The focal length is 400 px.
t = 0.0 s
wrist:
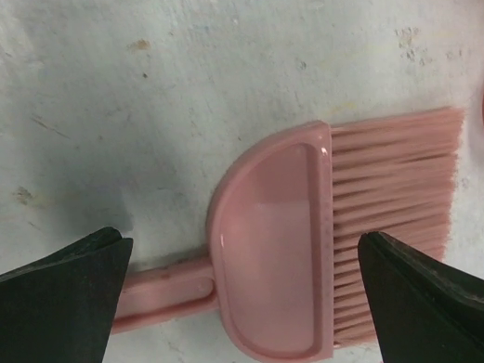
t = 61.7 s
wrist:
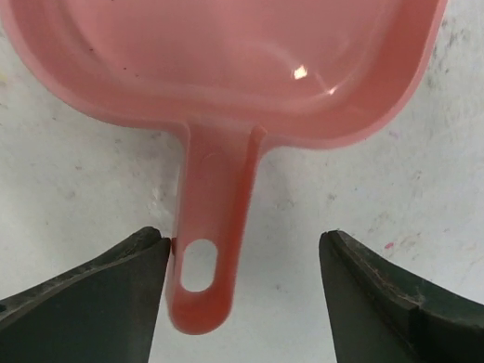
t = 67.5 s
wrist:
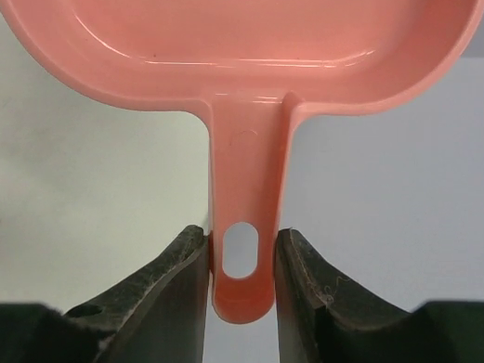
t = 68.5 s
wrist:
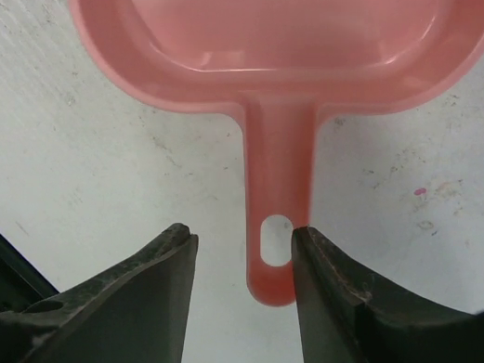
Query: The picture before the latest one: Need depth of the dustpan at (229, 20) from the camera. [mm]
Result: 129
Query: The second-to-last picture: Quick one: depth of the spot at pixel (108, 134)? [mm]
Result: 431
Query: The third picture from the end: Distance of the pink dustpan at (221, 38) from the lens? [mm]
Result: 150
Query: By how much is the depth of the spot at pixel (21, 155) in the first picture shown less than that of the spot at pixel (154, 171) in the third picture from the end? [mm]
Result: 38
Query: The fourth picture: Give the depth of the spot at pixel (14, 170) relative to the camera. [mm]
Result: 207
